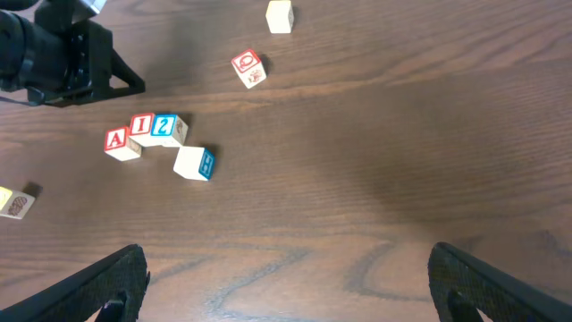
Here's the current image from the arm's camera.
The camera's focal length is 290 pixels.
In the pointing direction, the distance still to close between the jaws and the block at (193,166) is 0.212m.
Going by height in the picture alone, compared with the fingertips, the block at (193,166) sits higher.
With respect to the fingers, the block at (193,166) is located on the left.
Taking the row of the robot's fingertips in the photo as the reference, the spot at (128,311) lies below it.
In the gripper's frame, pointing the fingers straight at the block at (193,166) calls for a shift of 0.099m left and 0.067m down.
